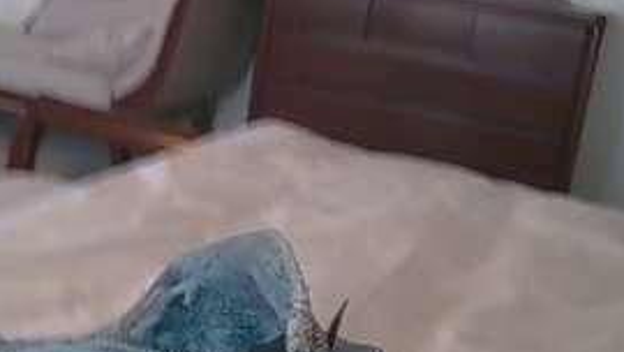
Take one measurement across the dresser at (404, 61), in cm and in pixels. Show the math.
Actual size ≈ 112.3 cm
Edge pixels: (261, 30), (586, 102)
Size in pixels = √((586 - 261)² + (102 - 30)²) = 333 px
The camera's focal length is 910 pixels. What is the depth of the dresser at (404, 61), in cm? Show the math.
Depth = focal length · actual size / size in pixels = 910 · 112.3 / 333 = 306.9 cm
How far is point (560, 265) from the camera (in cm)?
117.4
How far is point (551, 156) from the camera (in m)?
2.924
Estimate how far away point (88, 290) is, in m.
0.888
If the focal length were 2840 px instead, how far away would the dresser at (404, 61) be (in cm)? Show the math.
Depth = focal length · actual size / size in pixels = 2840 · 112.3 / 333 = 957.8 cm
